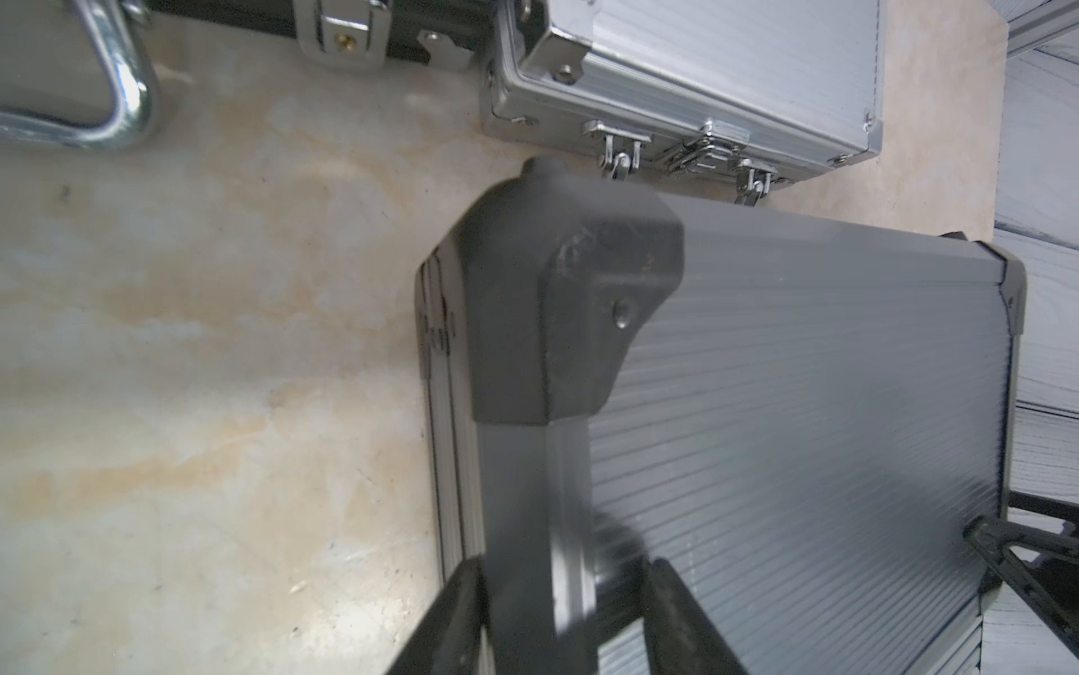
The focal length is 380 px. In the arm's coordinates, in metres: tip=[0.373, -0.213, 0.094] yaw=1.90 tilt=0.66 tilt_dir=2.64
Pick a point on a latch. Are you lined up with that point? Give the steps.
Latch: pixel (620, 158)
Spot straight below the gripper: (454, 463)
Error right in the image ≈ 0.064 m
Error up in the image ≈ 0.122 m
Image right, in the arm's axes = (cos(yaw), sin(yaw)) = (cos(1.90), sin(1.90)) = (-0.323, 0.946)
Image up, in the arm's axes = (-sin(yaw), cos(yaw)) = (-0.946, -0.323)
Move = error right × image right + error up × image up = 0.064 × (-0.323, 0.946) + 0.122 × (-0.946, -0.323) = (-0.136, 0.021) m
New position = tip + move = (0.373, -0.213) + (-0.136, 0.021) = (0.237, -0.192) m
Length of the move = √((-0.136)² + 0.021²) = 0.138 m
Lined up (within 0.02 m)? 0.138 ≥ 0.02, so no
